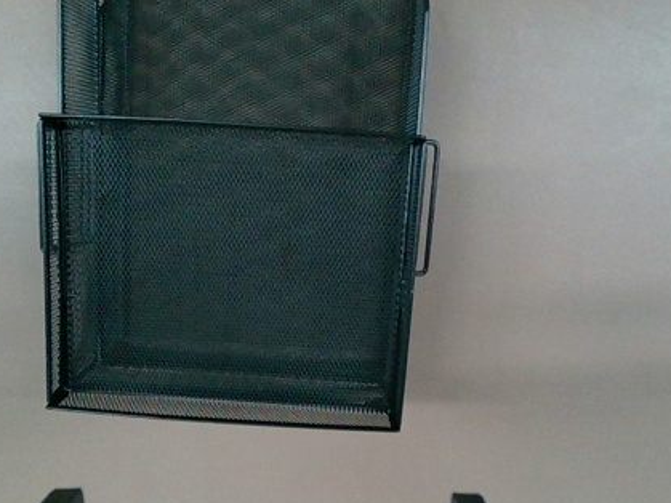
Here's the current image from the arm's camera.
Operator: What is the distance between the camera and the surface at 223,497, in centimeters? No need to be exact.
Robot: 59 centimeters
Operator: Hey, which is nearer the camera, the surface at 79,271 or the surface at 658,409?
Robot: the surface at 79,271
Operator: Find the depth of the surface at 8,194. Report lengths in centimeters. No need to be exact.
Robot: 55 centimeters
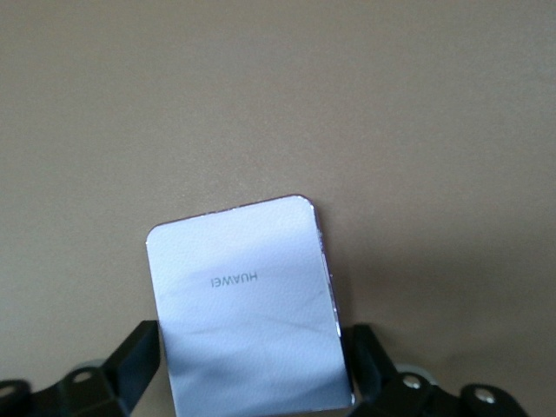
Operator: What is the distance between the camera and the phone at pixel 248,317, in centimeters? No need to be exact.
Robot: 14 centimeters
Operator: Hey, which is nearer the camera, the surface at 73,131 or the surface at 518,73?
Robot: the surface at 518,73
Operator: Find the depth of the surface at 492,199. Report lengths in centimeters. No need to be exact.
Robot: 14 centimeters
